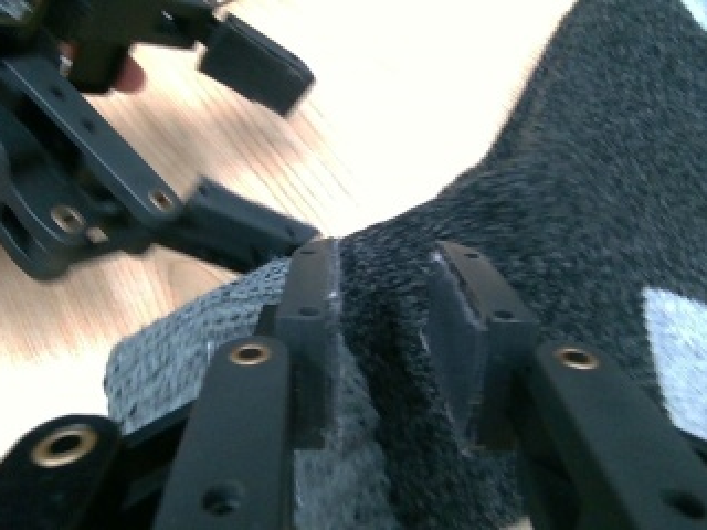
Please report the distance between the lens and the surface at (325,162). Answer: 0.198 m.
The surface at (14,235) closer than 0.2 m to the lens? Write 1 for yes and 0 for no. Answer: 1
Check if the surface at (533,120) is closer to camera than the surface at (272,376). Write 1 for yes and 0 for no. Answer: 0
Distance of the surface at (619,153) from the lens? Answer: 0.190 m.
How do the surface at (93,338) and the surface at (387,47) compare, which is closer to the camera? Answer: The surface at (93,338).
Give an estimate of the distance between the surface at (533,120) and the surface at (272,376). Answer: 0.176 m.
